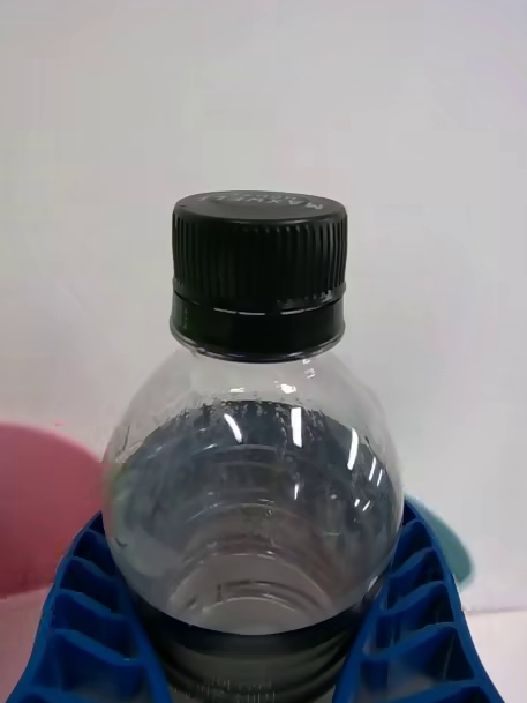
Looking through the camera, pixel x=99, y=346 is about 32.1 cm away.
Pixel x=81, y=281 sits 30.7 cm from the camera.
Measured from the camera, the closer of pixel x=110, y=79 and pixel x=383, y=365 is pixel x=110, y=79.
From the camera, pixel x=479, y=390 is more distant than pixel x=427, y=113 by 13.8 cm.
Measured from the camera, pixel x=423, y=195 is 37.9 cm away.
Measured in 3D, the distance from pixel x=110, y=79 to pixel x=427, y=113 is 23.7 cm.
